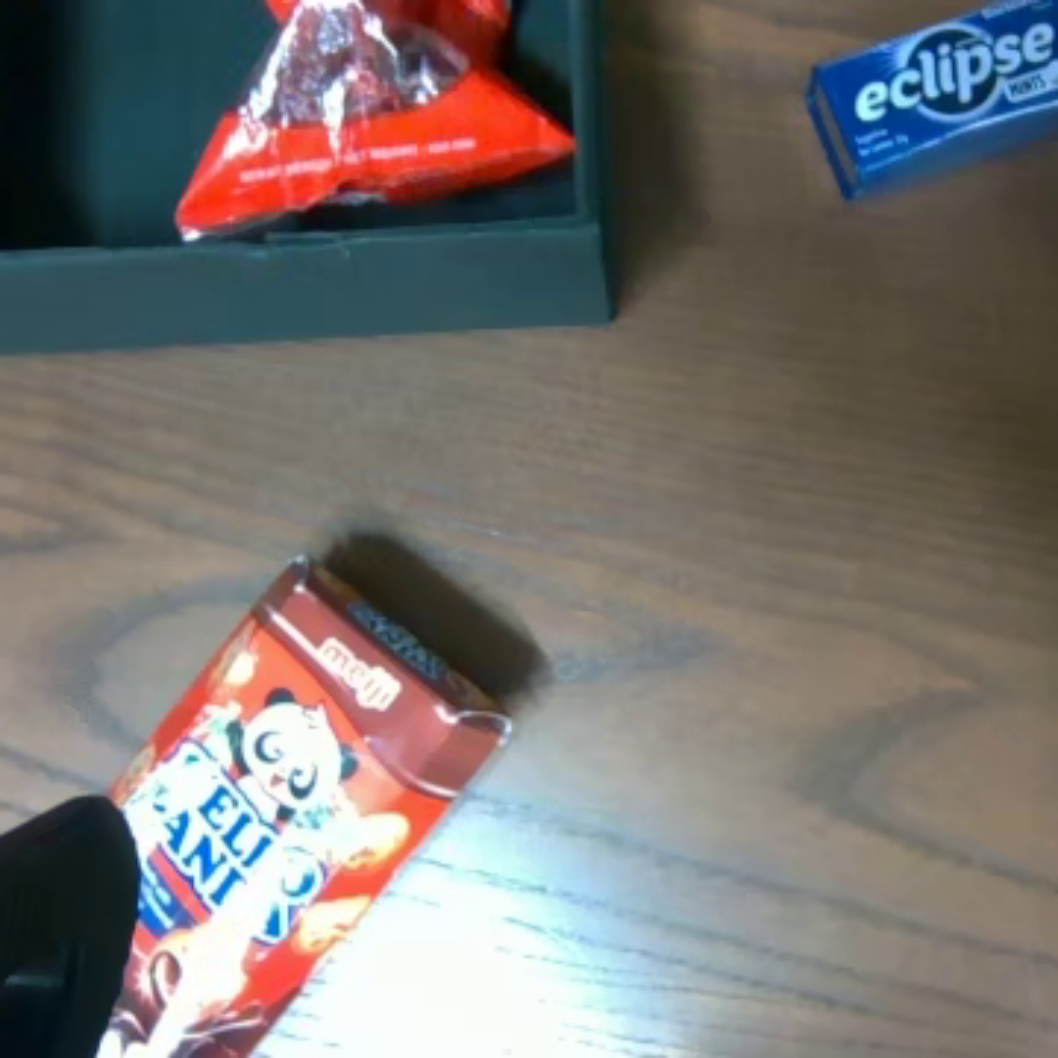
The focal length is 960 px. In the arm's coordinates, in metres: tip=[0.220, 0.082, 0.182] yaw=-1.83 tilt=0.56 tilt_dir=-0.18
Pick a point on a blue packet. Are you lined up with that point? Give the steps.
Blue packet: pixel (974, 86)
Where the gripper would land: (632, 725)
Offset right in the image ≈ 0.100 m
Offset up in the image ≈ 0.185 m
Image right, in the arm's axes = (cos(yaw), sin(yaw)) = (cos(-1.83), sin(-1.83)) = (-0.256, -0.967)
Image up, in the arm's axes = (-sin(yaw), cos(yaw)) = (0.967, -0.256)
Move = offset right × image right + offset up × image up = 0.100 × (-0.256, -0.967) + 0.185 × (0.967, -0.256) = (0.153, -0.144) m
Target = tip + move = (0.220, 0.082) + (0.153, -0.144) = (0.373, -0.062) m
Length of the move = √(0.153² + (-0.144)²) = 0.210 m
Lined up (within 0.02 m)? 0.210 ≥ 0.02, so no
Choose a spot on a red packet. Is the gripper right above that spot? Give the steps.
Red packet: pixel (327, 736)
Where the gripper would land: (632, 725)
Offset right in the image ≈ -0.078 m
Offset up in the image ≈ 0.000 m
Image right, in the arm's axes = (cos(yaw), sin(yaw)) = (cos(-1.83), sin(-1.83)) = (-0.256, -0.967)
Image up, in the arm's axes = (-sin(yaw), cos(yaw)) = (0.967, -0.256)
Move = offset right × image right + offset up × image up = -0.078 × (-0.256, -0.967) + 0.000 × (0.967, -0.256) = (0.020, 0.075) m
Target = tip + move = (0.220, 0.082) + (0.020, 0.075) = (0.240, 0.157) m
Length of the move = √(0.020² + 0.075²) = 0.078 m
Lined up (within 0.02 m)? 0.078 ≥ 0.02, so no
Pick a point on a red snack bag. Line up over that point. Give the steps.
Red snack bag: pixel (374, 119)
Where the gripper would land: (632, 725)
Offset right in the image ≈ -0.067 m
Offset up in the image ≈ 0.162 m
Image right, in the arm's axes = (cos(yaw), sin(yaw)) = (cos(-1.83), sin(-1.83)) = (-0.256, -0.967)
Image up, in the arm's axes = (-sin(yaw), cos(yaw)) = (0.967, -0.256)
Move = offset right × image right + offset up × image up = -0.067 × (-0.256, -0.967) + 0.162 × (0.967, -0.256) = (0.174, 0.023) m
Target = tip + move = (0.220, 0.082) + (0.174, 0.023) = (0.394, 0.105) m
Length of the move = √(0.174² + 0.023²) = 0.176 m
Lined up before moving (within 0.02 m)? 0.176 ≥ 0.02, so no
